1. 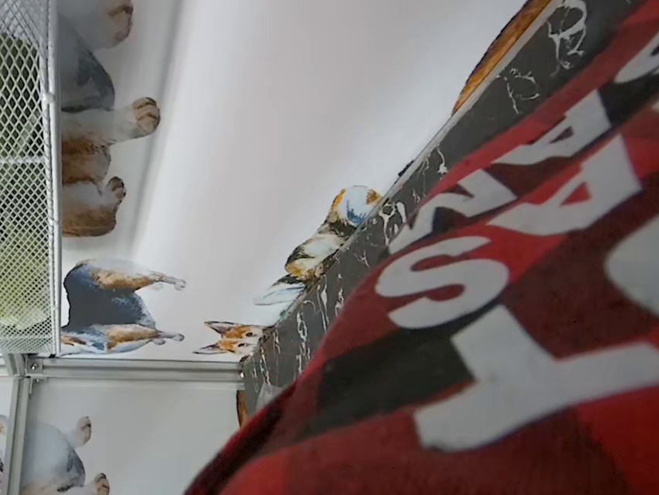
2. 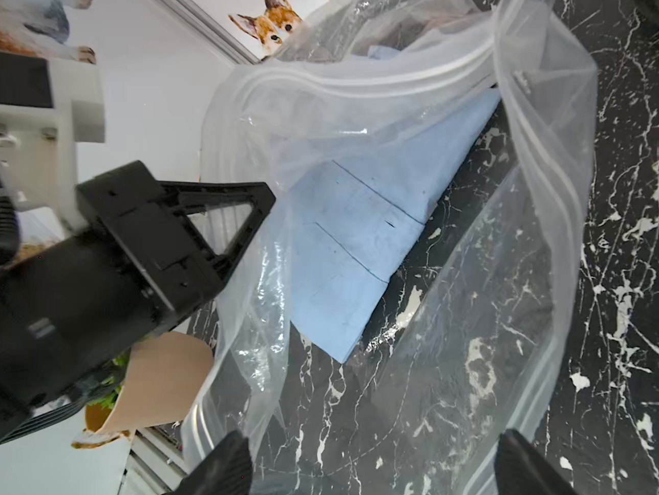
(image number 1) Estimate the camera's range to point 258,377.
About 901 millimeters
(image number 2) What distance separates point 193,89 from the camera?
About 747 millimeters
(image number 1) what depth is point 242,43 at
About 405 millimeters
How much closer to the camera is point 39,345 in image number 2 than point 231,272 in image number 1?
566 millimeters
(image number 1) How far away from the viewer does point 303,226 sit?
About 645 millimeters
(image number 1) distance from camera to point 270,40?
About 411 millimeters
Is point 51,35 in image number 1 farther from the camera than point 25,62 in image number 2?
Yes
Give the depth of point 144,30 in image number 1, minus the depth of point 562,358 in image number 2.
149 millimeters
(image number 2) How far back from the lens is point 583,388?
About 210 millimeters
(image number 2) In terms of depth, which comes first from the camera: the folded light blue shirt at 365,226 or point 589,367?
Point 589,367
